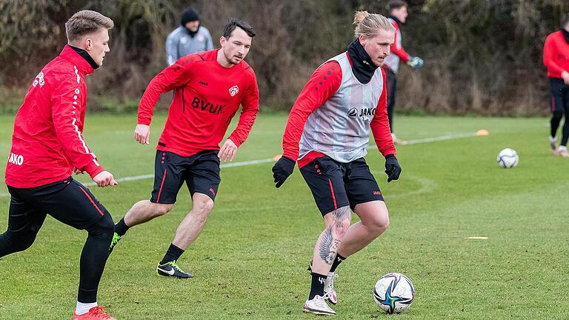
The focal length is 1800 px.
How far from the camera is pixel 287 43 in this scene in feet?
205

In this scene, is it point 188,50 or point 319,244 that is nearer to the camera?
point 319,244

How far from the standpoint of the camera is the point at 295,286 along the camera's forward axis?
1289 cm

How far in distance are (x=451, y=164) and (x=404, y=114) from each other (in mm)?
28892

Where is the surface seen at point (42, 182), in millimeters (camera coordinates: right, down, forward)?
(-1425, 133, 10617)

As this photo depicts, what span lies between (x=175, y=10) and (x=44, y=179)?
52.6 meters

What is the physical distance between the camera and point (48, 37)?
207 ft

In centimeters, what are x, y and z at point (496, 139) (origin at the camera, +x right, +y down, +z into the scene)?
(450, -43, 3819)

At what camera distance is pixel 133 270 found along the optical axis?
14.0 meters

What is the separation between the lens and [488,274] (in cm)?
1341

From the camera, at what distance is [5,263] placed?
14273 mm

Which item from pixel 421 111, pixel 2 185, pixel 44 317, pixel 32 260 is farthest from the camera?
pixel 421 111

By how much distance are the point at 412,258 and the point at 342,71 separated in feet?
10.8

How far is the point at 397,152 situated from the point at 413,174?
20.6ft

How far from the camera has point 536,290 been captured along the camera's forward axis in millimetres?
12344

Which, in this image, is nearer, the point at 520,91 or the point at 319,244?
the point at 319,244

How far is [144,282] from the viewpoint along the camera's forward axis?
43.3ft

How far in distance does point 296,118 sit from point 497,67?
168 feet

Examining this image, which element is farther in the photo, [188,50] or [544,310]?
[188,50]

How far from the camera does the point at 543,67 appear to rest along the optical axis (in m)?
61.7

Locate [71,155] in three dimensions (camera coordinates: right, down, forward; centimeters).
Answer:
(-120, -3, 1020)

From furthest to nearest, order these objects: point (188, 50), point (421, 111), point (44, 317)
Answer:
point (421, 111) → point (188, 50) → point (44, 317)

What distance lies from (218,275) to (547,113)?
43868mm
